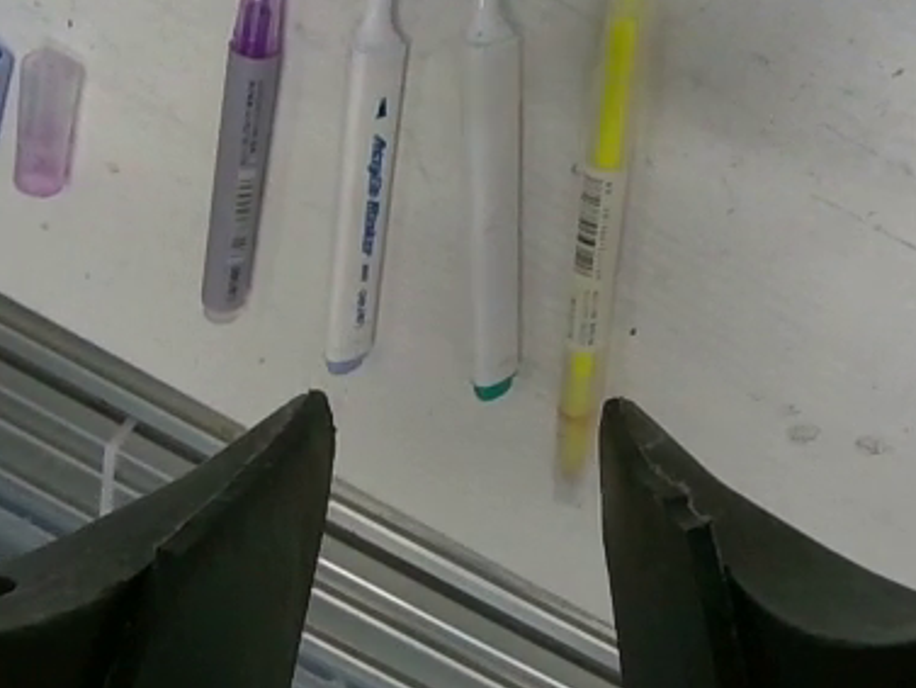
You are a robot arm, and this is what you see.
**Question:** Which one's closer to my fingers, the purple pen @ [251, 79] or the yellow pen @ [603, 171]?
**Answer:** yellow pen

